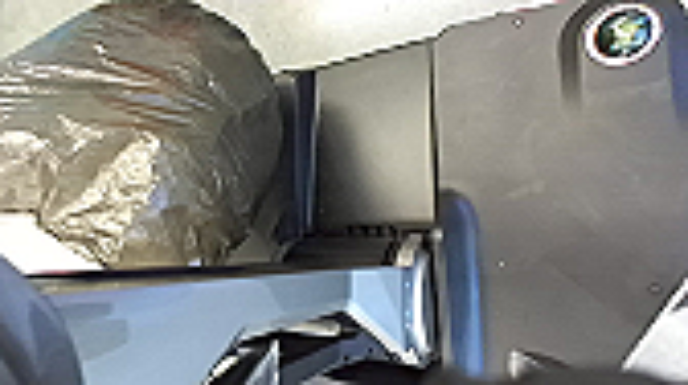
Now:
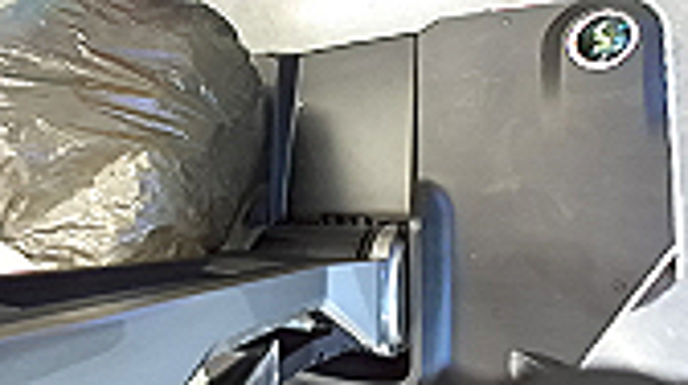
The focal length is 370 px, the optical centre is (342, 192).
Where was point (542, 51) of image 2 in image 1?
[559, 50]
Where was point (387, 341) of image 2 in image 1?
[415, 350]
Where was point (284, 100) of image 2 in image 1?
[304, 117]
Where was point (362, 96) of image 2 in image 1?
[380, 106]
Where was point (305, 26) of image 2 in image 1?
[321, 38]
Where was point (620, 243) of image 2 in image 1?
[654, 245]
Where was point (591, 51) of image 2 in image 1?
[611, 47]
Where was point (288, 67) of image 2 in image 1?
[305, 84]
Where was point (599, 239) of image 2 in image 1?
[632, 241]
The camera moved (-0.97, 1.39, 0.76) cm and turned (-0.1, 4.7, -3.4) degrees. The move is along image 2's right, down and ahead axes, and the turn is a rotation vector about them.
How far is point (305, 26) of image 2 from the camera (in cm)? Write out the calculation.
In image 1: (321, 38)
Lens distortion: small
Corrected for the turn = (321, 38) rotated by (0.1, -4.7, 3.4) degrees = (300, 34)
Shift in y = 34 − 26 = 8 px, too small to triangulate
Estimated depth ≈ 76.3 cm
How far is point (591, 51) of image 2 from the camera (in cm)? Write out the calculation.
In image 1: (611, 47)
Lens distortion: small
Corrected for the turn = (611, 47) rotated by (0.1, -4.7, 3.4) degrees = (575, 69)
Shift in y = 69 − 51 = 18 px
Pixels from centre = 69 − 192 = -123 px
Depth = (focal length × move down − pixels from centre × move ahead) / shift = (370 × 1.39 − (-123) × 0.76) / 18 = (514.3 − (-93.48)) / 18 = 607.78 / 18 = 33.8 cm
